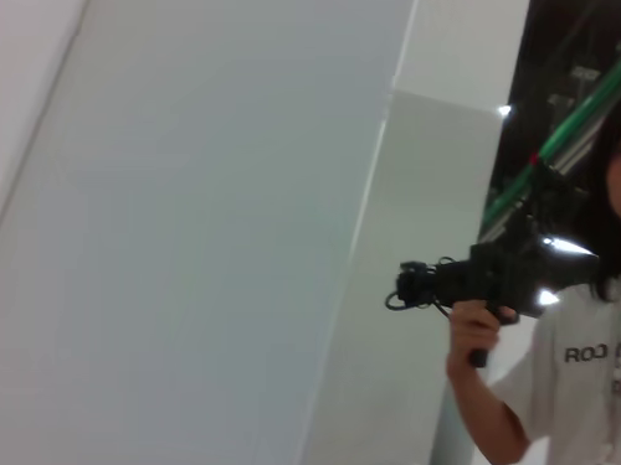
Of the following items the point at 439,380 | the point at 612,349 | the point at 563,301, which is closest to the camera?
the point at 612,349

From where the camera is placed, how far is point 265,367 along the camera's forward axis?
80.9cm

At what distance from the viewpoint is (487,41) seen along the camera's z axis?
2.05 m

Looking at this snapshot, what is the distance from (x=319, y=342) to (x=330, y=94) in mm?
293

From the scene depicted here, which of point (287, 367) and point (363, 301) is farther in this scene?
point (363, 301)

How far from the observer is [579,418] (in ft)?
3.29

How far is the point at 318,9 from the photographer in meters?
0.92

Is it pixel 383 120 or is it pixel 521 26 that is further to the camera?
pixel 521 26

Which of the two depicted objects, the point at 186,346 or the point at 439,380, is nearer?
the point at 186,346

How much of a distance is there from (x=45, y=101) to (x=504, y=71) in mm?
1458

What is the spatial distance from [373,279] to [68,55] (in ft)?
3.82

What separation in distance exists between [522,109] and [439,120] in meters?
3.54

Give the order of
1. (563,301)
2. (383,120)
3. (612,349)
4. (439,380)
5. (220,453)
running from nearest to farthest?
(220,453) < (383,120) < (612,349) < (563,301) < (439,380)

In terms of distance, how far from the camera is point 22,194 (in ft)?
2.73

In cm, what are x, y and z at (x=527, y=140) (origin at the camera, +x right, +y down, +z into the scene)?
(155.0, -65.7, 546.1)

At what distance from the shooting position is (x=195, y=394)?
0.80m

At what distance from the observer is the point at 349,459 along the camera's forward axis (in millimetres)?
1811

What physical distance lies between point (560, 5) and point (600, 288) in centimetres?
386.0

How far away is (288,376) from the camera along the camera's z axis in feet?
2.66

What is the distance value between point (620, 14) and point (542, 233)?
368.2 cm

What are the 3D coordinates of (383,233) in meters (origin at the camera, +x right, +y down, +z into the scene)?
(0.186, 0.003, 1.932)

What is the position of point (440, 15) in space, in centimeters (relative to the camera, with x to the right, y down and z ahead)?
(34.6, -58.0, 205.1)

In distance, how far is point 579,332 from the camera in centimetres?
109.3
